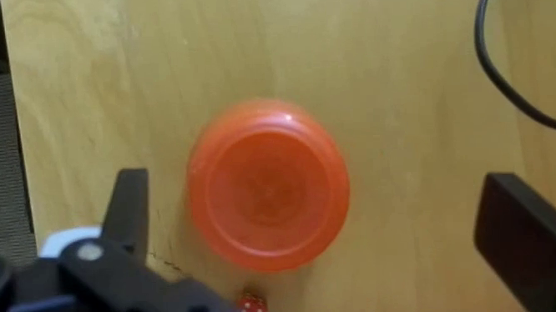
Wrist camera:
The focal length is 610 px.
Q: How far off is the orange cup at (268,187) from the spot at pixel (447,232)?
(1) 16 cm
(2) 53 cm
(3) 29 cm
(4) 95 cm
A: 1
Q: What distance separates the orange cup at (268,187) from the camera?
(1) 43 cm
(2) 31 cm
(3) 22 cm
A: 3
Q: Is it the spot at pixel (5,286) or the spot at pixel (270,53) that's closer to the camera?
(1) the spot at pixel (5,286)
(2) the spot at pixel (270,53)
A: 1
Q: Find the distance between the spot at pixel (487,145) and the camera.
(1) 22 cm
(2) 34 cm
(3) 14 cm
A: 2
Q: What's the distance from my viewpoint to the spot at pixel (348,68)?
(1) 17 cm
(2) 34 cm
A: 2
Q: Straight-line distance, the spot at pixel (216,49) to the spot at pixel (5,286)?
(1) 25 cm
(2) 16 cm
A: 1
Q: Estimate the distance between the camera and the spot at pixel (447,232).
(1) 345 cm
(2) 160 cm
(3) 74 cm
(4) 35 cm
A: 4
